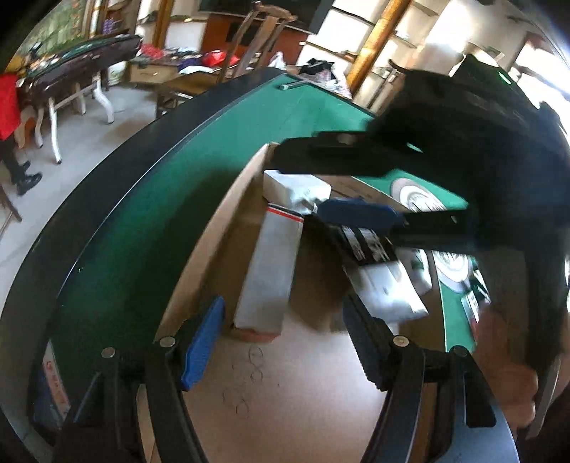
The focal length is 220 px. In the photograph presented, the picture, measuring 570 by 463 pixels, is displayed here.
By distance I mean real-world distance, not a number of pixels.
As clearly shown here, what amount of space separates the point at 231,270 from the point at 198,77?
1331 mm

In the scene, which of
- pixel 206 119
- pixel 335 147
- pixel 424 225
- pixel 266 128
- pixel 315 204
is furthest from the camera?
pixel 266 128

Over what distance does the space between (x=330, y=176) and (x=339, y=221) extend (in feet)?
0.30

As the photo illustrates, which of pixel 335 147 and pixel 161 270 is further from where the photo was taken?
pixel 161 270

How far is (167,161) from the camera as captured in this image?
19.7cm

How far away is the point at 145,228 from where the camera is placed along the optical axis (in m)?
0.15

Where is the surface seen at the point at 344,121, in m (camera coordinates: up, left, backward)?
(0.266, -0.134, -0.426)

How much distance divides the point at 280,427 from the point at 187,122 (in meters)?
0.33

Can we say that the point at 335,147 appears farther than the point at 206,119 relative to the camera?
No

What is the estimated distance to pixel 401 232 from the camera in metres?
0.12

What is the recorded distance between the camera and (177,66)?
1369 mm

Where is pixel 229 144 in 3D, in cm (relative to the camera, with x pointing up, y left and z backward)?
(11.8, 6.7, -24.5)

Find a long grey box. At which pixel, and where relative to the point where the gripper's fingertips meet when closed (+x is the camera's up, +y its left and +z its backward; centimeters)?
(269, 274), offset (1.4, 0.9, -0.2)

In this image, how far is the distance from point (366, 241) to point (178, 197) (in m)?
0.17

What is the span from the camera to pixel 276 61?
4.417ft

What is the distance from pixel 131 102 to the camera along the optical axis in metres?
1.38

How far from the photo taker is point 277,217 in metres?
0.16

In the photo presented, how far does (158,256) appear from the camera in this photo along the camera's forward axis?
147 mm
